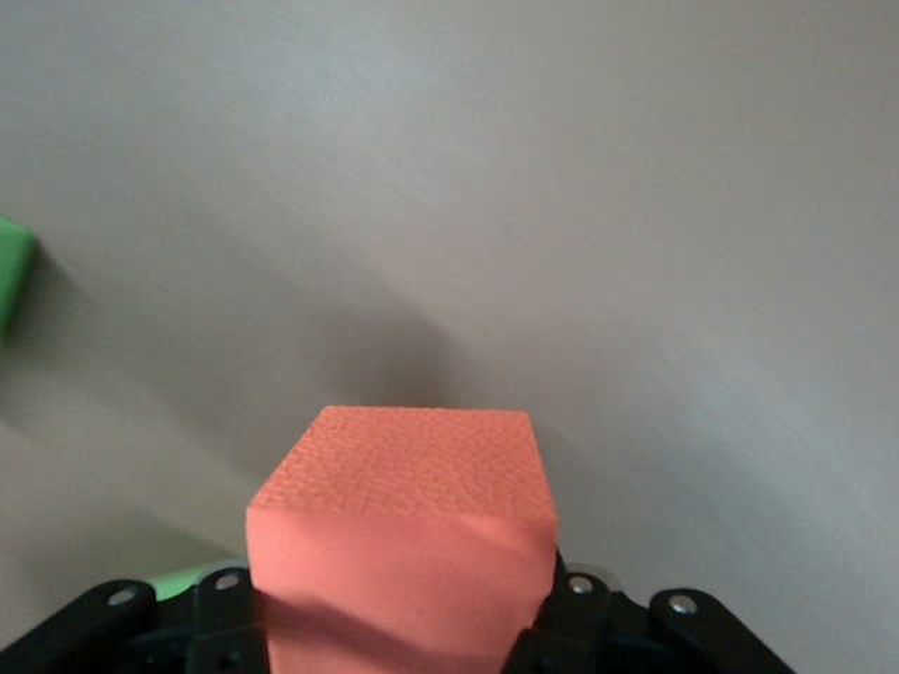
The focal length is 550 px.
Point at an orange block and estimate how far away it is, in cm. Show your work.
Position in the image: (403, 527)
Edge pixels: (247, 540), (555, 540)
Size in pixels = 555 - 247 = 308 px
Actual size ~ 5.9 cm
Depth = focal length * actual size / size in pixels = 550 * 5.9 / 308 = 10.5 cm
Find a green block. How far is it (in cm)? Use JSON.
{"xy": [17, 242], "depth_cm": 18.3}
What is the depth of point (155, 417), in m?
0.20
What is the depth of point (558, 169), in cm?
18.1
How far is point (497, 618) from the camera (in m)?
0.10
